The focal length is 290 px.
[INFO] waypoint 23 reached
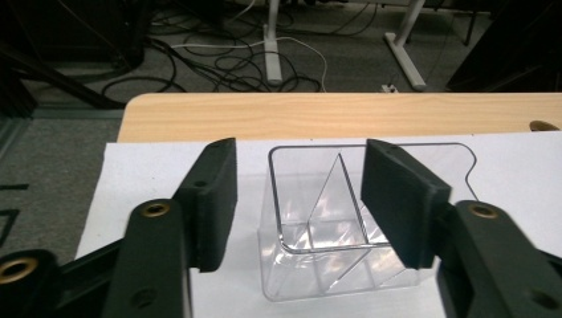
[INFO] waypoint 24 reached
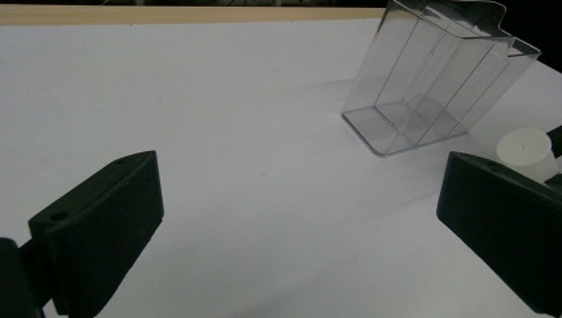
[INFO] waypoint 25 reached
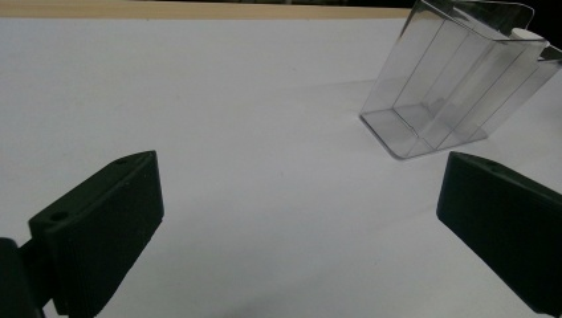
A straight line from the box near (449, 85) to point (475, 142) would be 11.7 centimeters long.
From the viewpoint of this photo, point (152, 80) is 23.4 centimeters away.
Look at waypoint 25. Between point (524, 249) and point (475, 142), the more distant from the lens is point (475, 142).
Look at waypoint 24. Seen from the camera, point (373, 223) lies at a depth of 18.9 centimeters.
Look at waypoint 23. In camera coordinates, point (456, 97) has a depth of 41.4 centimeters.
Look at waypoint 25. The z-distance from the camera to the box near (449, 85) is 18.5 centimeters.
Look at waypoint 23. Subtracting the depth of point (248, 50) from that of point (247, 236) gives -122.6 centimeters.
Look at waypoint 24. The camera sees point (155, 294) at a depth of 13.5 centimeters.
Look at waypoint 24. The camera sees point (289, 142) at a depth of 22.6 centimeters.
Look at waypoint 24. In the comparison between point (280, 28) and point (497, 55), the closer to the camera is point (497, 55).
